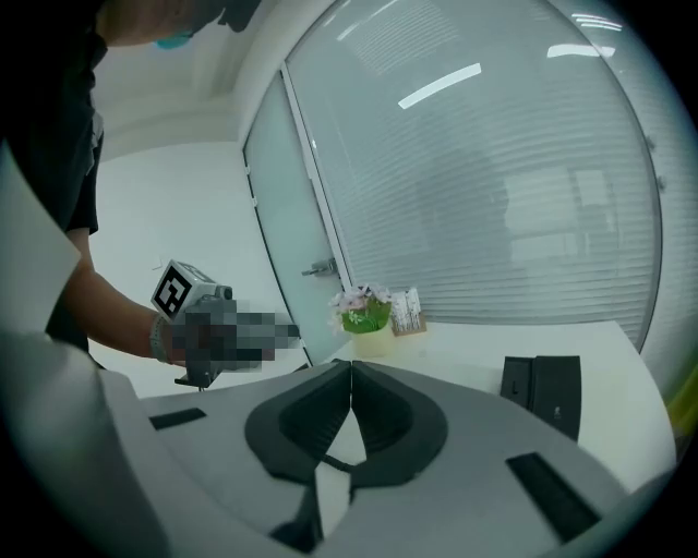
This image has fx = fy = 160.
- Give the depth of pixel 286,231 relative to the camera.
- 102.4 cm
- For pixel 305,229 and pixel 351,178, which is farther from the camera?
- pixel 305,229
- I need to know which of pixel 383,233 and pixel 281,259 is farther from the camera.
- pixel 281,259
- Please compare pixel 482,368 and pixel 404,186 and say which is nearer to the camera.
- pixel 482,368
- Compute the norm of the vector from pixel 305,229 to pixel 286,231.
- 25.1 cm
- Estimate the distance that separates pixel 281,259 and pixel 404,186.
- 103.0 cm
